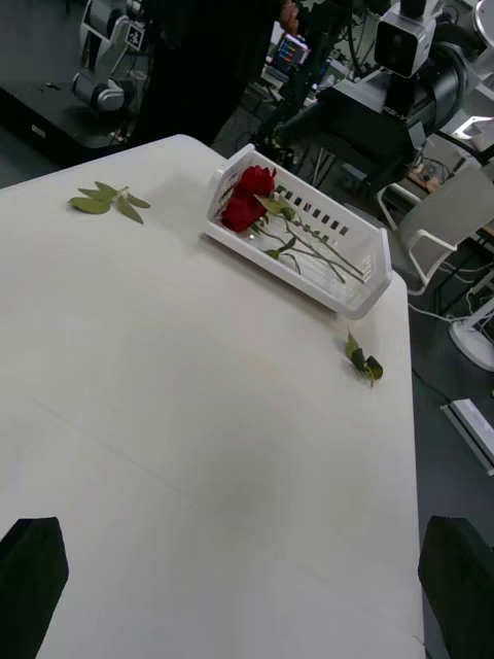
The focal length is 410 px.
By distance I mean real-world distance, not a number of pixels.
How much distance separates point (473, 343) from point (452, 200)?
1345mm

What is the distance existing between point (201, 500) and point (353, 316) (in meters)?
0.472

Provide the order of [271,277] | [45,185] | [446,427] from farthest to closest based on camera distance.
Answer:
[446,427]
[271,277]
[45,185]

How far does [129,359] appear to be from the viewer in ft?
1.574

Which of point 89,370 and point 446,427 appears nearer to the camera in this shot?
point 89,370

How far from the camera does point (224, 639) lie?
0.329 meters

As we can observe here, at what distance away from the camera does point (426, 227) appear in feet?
6.670

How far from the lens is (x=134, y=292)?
22.28 inches

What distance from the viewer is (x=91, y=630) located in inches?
11.57

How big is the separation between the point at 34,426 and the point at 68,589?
143 mm

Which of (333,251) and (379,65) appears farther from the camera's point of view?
(333,251)

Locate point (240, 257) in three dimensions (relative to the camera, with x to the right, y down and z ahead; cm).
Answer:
(-0.9, -13.7, 77.0)

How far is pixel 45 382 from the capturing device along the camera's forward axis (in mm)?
411

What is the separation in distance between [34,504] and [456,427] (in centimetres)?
229.3

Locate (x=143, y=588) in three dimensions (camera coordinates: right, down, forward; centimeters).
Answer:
(-8.3, 21.2, 32.7)

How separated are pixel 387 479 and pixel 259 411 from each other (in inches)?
7.92

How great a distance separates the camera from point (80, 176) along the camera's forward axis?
27.71 inches

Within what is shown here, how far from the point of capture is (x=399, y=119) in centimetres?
37.9

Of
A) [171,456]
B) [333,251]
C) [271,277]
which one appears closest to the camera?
[171,456]

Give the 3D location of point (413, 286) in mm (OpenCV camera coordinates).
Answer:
(834, -214, 1996)

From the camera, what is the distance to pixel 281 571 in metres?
0.389

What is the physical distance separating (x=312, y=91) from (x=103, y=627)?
4.091 feet

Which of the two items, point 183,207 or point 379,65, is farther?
point 183,207
